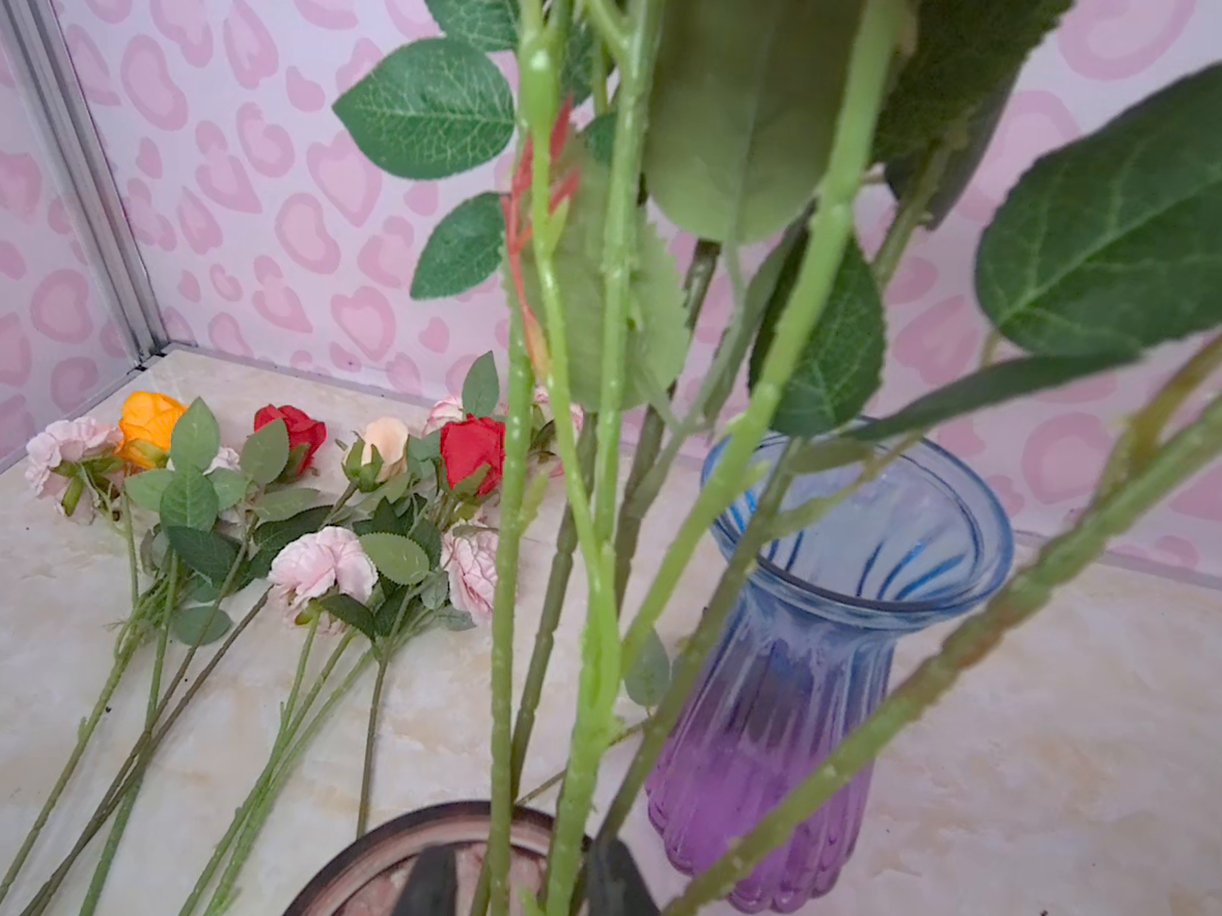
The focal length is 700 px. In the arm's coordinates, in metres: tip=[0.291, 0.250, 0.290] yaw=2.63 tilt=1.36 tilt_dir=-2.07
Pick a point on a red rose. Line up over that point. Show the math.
Red rose: at (473, 440)
Where the gripper would land: below the image
Error right in the image ≈ -0.034 m
Error up in the image ≈ 0.348 m
Image right, in the arm's axes = (cos(yaw), sin(yaw)) = (cos(2.63), sin(2.63)) = (-0.872, 0.490)
Image up, in the arm's axes = (-sin(yaw), cos(yaw)) = (-0.490, -0.872)
Move = error right · image right + error up · image up = -0.034 · (-0.872, 0.490) + 0.348 · (-0.490, -0.872) = (-0.141, -0.320) m
Target = tip + move = (0.291, 0.250) + (-0.141, -0.320) = (0.150, -0.070) m
Distance to move = √((-0.141)² + (-0.320)²) = 0.350 m
Lined up before the move (within 0.02 m)? 0.350 ≥ 0.02, so no
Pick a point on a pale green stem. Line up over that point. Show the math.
Pale green stem: at (1026, 591)
Where the gripper would land: below the image
Error right in the image ≈ 0.080 m
Error up in the image ≈ 0.031 m
Image right, in the arm's axes = (cos(yaw), sin(yaw)) = (cos(2.63), sin(2.63)) = (-0.872, 0.490)
Image up, in the arm's axes = (-sin(yaw), cos(yaw)) = (-0.490, -0.872)
Move = error right · image right + error up · image up = 0.080 · (-0.872, 0.490) + 0.031 · (-0.490, -0.872) = (-0.085, 0.012) m
Target = tip + move = (0.291, 0.250) + (-0.085, 0.012) = (0.206, 0.262) m
Distance to move = √((-0.085)² + 0.012²) = 0.086 m
Lined up before the move (within 0.02 m)? 0.086 ≥ 0.02, so no
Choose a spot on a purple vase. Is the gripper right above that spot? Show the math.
Purple vase: at (909, 552)
Where the gripper would land: below the image
Error right in the image ≈ 0.145 m
Error up in the image ≈ 0.144 m
Image right, in the arm's axes = (cos(yaw), sin(yaw)) = (cos(2.63), sin(2.63)) = (-0.872, 0.490)
Image up, in the arm's axes = (-sin(yaw), cos(yaw)) = (-0.490, -0.872)
Move = error right · image right + error up · image up = 0.145 · (-0.872, 0.490) + 0.144 · (-0.490, -0.872) = (-0.197, -0.055) m
Target = tip + move = (0.291, 0.250) + (-0.197, -0.055) = (0.094, 0.195) m
Distance to move = √((-0.197)² + (-0.055)²) = 0.205 m
Lined up (within 0.02 m)? 0.205 ≥ 0.02, so no
